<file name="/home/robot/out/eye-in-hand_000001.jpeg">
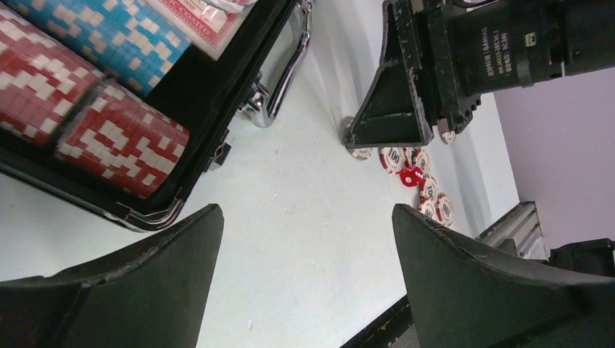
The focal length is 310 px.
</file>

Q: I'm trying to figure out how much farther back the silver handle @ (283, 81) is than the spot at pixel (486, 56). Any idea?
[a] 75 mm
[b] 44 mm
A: b
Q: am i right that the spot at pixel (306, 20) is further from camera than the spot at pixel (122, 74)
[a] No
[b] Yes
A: b
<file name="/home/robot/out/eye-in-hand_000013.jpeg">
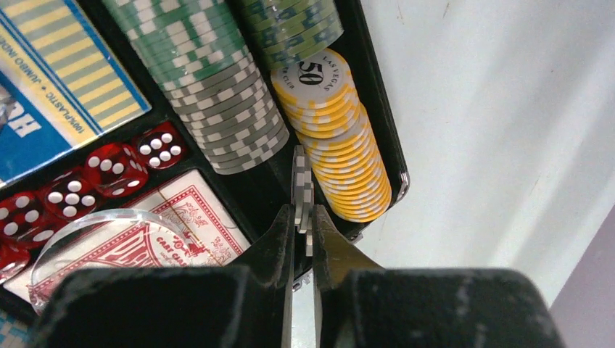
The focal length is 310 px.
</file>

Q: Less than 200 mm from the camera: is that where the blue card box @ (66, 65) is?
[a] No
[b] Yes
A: b
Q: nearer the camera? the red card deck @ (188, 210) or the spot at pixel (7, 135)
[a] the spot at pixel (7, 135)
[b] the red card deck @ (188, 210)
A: a
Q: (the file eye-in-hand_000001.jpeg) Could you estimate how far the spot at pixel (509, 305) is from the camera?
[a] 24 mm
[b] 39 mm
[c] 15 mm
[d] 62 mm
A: d
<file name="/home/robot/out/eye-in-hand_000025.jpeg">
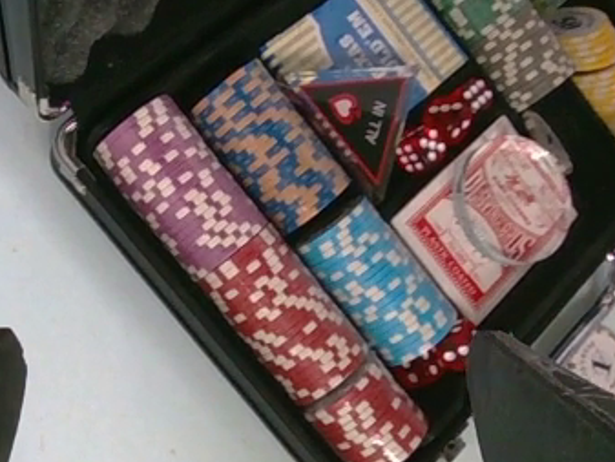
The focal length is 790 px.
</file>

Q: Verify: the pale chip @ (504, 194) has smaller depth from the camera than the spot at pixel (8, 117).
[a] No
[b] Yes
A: a
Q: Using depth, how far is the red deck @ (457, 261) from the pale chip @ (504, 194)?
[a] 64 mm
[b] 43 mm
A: b
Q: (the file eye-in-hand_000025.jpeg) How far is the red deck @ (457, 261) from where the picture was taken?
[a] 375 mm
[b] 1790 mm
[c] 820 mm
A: a
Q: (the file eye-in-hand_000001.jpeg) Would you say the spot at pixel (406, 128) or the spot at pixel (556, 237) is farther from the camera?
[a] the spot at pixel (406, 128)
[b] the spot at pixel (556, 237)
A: b
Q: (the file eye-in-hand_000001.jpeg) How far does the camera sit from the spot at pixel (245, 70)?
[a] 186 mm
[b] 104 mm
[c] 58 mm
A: a
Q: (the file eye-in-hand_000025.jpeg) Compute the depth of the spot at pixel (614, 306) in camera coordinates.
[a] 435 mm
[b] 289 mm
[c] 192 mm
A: a
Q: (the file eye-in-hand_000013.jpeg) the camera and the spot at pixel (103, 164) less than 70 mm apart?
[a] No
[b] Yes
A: a
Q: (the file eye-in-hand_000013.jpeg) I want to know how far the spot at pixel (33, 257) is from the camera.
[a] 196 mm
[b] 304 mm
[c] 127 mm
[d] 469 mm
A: c
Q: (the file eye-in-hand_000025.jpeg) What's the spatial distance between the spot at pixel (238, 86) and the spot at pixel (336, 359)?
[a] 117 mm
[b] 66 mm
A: a
